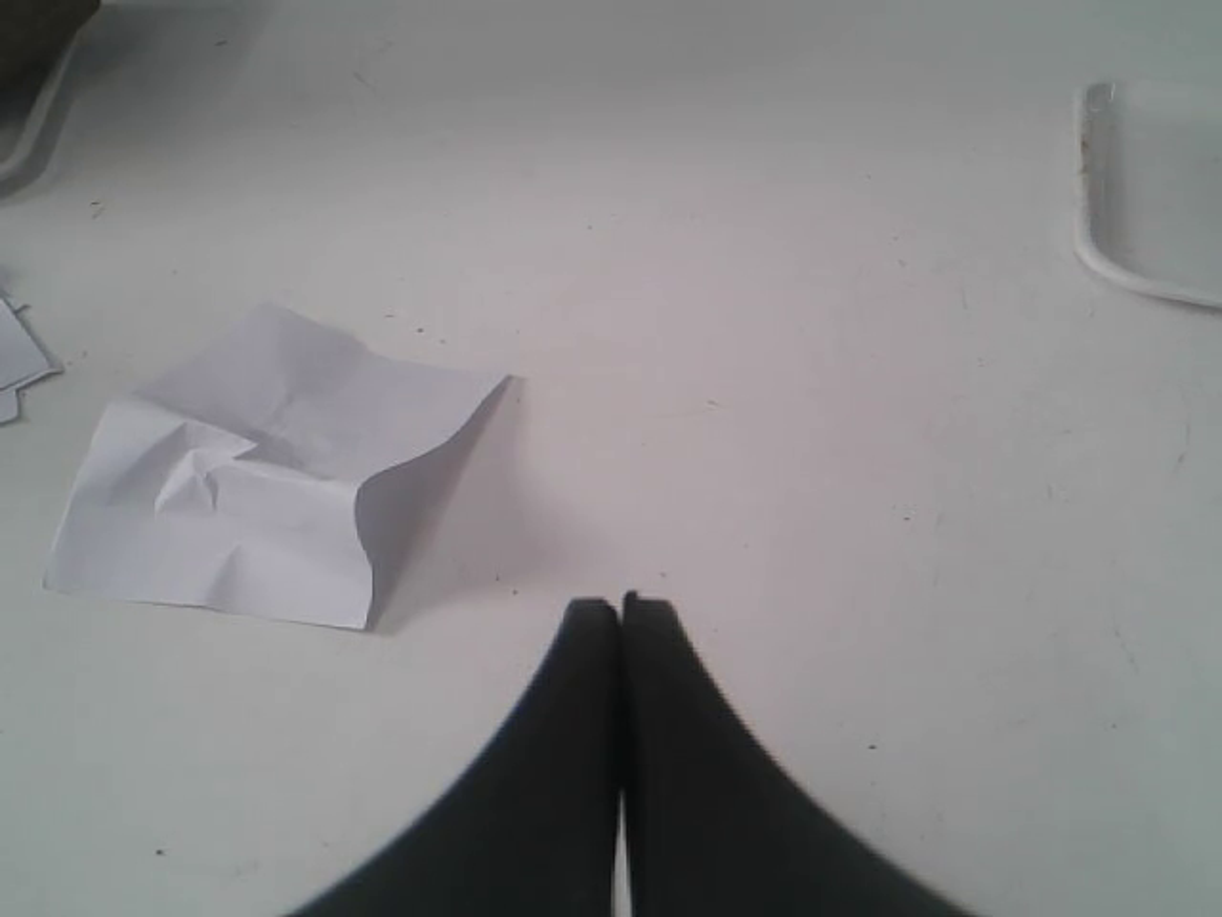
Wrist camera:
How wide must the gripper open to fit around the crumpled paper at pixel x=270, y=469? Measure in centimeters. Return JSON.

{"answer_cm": 10.6}

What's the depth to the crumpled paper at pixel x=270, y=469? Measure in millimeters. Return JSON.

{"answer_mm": 282}

